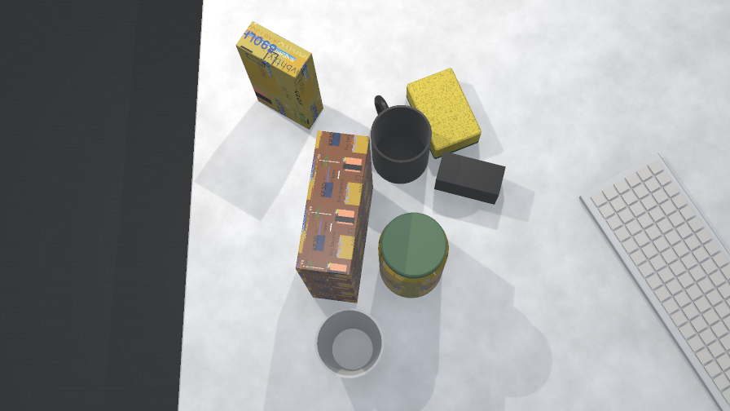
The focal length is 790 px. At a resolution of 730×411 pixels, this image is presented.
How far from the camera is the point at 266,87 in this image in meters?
1.09

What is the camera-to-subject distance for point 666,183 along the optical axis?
1.10 m

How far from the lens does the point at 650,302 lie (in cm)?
106.8

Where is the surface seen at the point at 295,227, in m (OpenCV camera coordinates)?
(-0.099, 0.032, 1.120)

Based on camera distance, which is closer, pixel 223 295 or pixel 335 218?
pixel 335 218

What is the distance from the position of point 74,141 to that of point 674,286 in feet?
4.70

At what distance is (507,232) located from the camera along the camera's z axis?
1109mm

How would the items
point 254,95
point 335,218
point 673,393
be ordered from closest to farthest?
point 335,218 < point 673,393 < point 254,95

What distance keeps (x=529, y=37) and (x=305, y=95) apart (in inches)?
14.38

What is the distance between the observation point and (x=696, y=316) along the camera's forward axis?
3.463 feet

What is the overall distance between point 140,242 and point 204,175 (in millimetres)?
768

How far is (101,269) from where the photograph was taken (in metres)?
1.83

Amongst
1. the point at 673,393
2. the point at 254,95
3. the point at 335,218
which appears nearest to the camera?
the point at 335,218

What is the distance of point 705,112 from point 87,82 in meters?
1.44

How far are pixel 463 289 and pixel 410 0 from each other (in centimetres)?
45.2

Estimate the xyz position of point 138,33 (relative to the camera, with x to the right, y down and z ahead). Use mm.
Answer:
(-569, -434, 1990)

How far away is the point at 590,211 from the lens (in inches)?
43.42

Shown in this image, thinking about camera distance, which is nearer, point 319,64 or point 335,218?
point 335,218

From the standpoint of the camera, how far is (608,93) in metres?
1.16

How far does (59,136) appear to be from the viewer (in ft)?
6.30

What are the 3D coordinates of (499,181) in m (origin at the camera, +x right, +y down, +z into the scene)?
(0.183, -0.033, 1.080)

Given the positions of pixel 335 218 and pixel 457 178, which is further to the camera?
pixel 457 178

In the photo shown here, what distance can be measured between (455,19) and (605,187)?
337 millimetres
